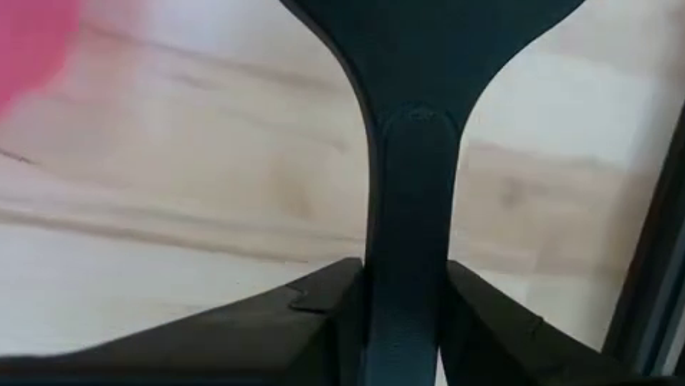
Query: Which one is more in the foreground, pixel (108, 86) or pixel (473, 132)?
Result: pixel (108, 86)
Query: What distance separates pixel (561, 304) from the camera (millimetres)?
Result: 228
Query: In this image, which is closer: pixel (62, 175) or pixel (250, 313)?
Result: pixel (250, 313)
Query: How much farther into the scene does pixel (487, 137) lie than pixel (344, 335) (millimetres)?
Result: 127
